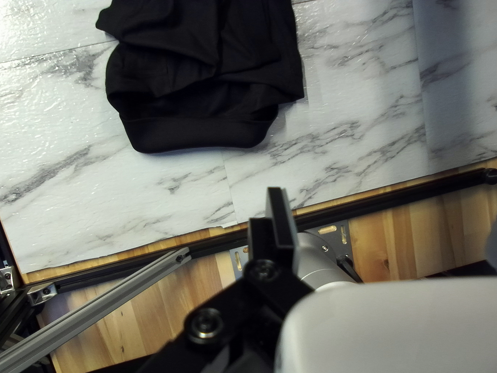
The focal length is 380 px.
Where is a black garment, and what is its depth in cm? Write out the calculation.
Position in the image: (204, 64)
Edge pixels: (106, 77), (301, 66)
Size in the image = sqrt((301 - 106)^2 + (77 - 66)^2) = 195 px
Physical size ≈ 25.1 cm
Depth = focal length * physical size / size in the image = 380 * 25.1 / 195 = 48.9 cm
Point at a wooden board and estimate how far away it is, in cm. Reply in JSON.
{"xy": [416, 239], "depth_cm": 61.1}
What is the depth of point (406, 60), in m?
0.547
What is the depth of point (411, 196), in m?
0.583
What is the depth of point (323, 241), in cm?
55.7
